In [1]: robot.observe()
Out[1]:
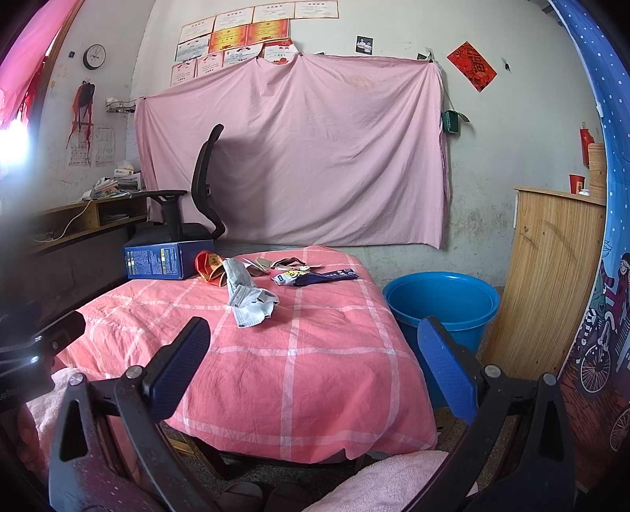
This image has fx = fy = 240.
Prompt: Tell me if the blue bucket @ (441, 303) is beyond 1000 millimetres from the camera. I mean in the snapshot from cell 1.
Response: No.

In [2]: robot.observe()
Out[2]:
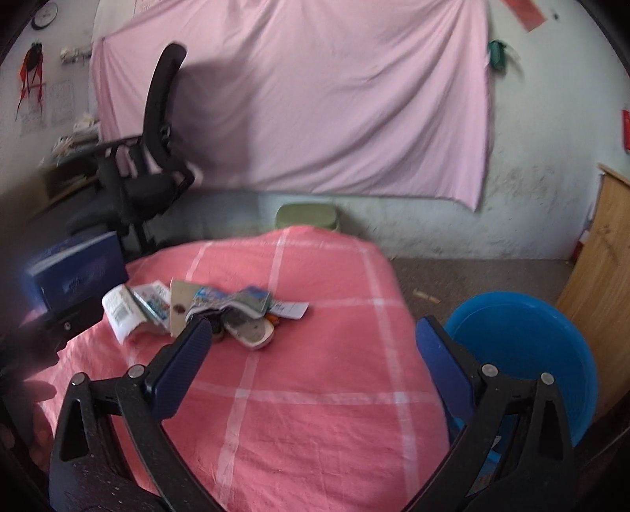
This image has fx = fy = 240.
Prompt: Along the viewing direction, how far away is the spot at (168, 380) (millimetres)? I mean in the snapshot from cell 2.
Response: 63 millimetres.

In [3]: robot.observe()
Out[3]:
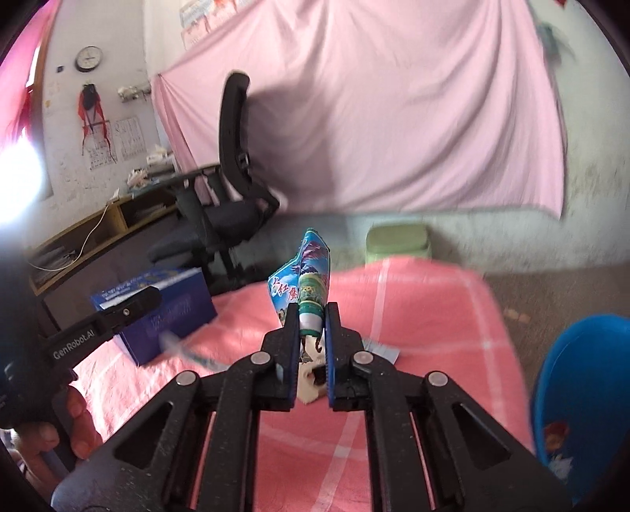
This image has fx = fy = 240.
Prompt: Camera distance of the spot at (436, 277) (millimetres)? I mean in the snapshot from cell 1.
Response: 548 millimetres.

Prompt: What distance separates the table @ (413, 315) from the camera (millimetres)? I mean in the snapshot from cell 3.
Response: 213 millimetres.

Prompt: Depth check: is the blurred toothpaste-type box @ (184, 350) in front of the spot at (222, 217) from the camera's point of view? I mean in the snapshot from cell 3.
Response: Yes.

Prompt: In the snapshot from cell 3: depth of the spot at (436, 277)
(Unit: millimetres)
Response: 252 millimetres.

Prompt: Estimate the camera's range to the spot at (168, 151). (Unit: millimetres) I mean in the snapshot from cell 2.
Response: 654 millimetres.

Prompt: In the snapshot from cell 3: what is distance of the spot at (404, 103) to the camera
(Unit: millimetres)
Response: 707 millimetres.

